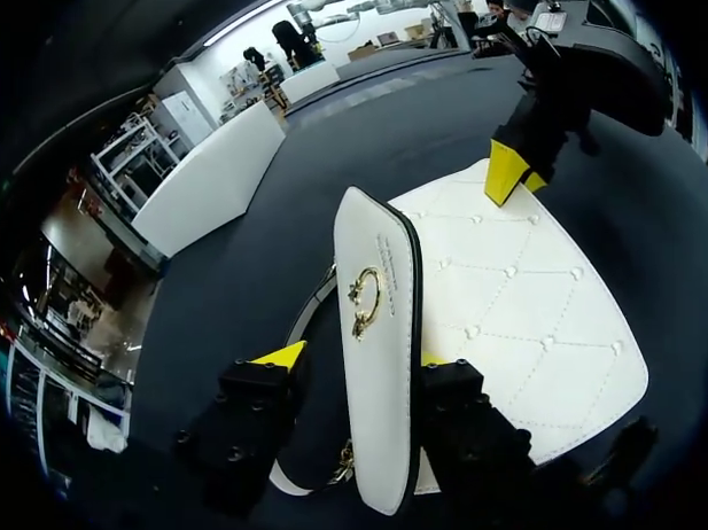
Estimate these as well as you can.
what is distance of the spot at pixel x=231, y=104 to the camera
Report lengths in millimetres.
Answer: approx. 3964 millimetres
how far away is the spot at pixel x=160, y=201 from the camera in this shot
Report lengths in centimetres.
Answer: approx. 36.4 centimetres
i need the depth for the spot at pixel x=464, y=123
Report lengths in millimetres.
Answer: approx. 315 millimetres
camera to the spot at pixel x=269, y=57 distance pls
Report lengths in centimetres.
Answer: approx. 338.2 centimetres
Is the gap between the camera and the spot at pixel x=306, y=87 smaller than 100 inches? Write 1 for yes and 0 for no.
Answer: 1
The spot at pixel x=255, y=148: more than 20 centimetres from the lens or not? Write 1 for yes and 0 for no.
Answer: 1
